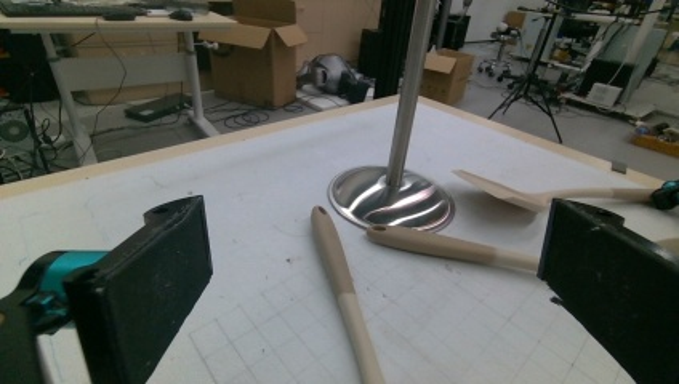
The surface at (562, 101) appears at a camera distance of 3.05m.
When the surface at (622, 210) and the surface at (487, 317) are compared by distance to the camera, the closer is the surface at (487, 317).
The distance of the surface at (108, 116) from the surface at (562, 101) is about 3.52m.
